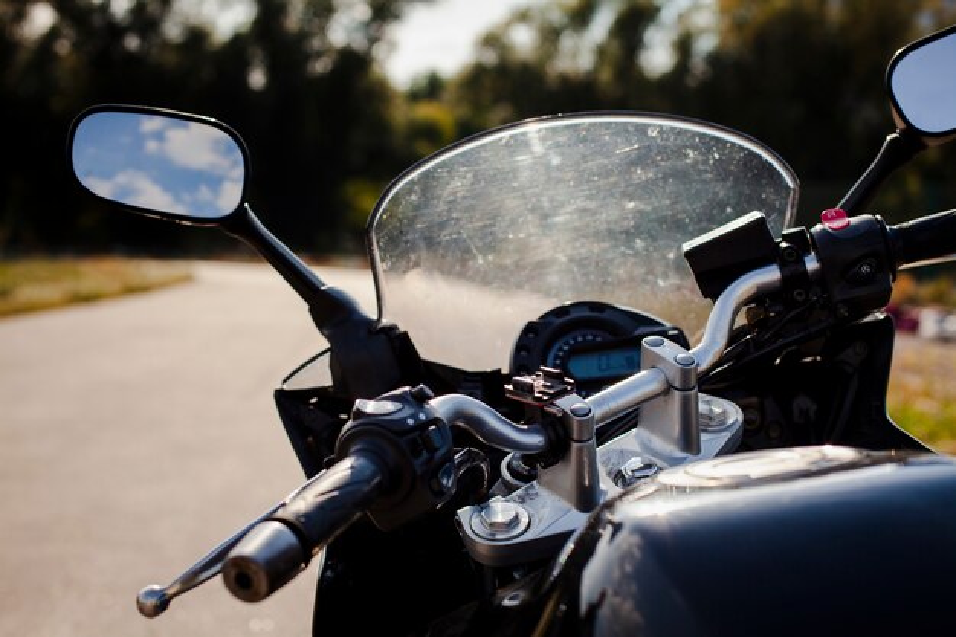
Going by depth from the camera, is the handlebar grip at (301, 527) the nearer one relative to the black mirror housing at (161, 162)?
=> Yes
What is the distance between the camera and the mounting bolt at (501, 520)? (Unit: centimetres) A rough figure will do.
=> That's 88cm.
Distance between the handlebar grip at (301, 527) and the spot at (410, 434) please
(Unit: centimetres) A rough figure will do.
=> Roughly 9cm.
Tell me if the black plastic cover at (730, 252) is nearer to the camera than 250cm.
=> Yes
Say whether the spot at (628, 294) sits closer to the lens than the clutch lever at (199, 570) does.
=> No
